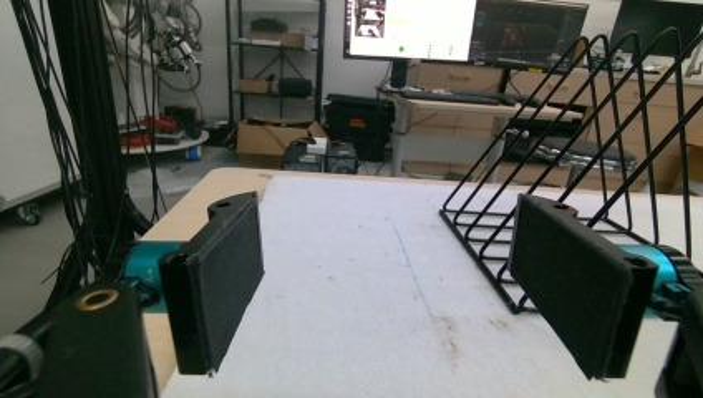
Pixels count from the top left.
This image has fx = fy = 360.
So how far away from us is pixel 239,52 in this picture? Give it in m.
3.010

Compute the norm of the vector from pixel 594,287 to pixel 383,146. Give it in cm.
273.3

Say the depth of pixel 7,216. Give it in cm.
174.2

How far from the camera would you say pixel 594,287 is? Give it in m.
0.072

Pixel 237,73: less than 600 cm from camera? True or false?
true

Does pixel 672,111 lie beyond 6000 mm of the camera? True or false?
false

